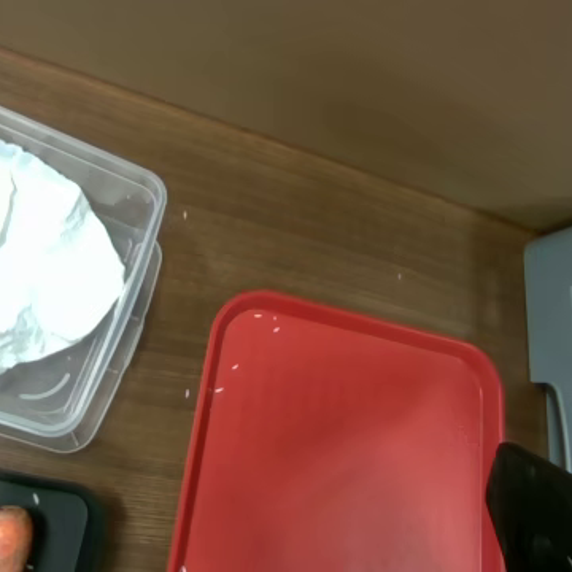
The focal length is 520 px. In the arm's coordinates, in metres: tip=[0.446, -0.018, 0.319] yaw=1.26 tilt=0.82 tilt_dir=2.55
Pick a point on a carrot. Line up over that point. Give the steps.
Carrot: pixel (7, 539)
Spot straight below the gripper: (113, 460)
Gap right in the picture ~ -0.065 m
Gap up in the picture ~ -0.049 m
Picture right, in the arm's axes = (cos(yaw), sin(yaw)) = (cos(1.26), sin(1.26)) = (0.306, 0.952)
Picture up, in the arm's axes = (-sin(yaw), cos(yaw)) = (-0.952, 0.306)
Move = gap right * picture right + gap up * picture up = -0.065 * (0.306, 0.952) + (-0.049) * (-0.952, 0.306) = (0.027, -0.077) m
New position = tip + move = (0.446, -0.018) + (0.027, -0.077) = (0.473, -0.095) m
Length of the move = sqrt(0.027**2 + (-0.077)**2) = 0.082 m
Lined up to begin with (within 0.02 m)? 0.082 >= 0.02, so no
